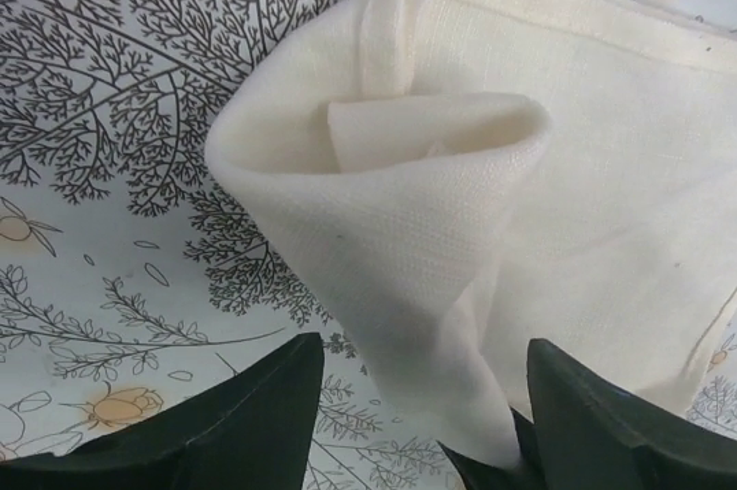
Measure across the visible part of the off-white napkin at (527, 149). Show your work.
Real size ≈ 12.8 cm
Opposite edges: (374, 377), (627, 2)
Size in the image = √((627 − 374)² + (377 − 2)²) = 452 px
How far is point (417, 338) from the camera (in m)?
0.149
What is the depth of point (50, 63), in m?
0.111
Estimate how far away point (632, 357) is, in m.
0.246
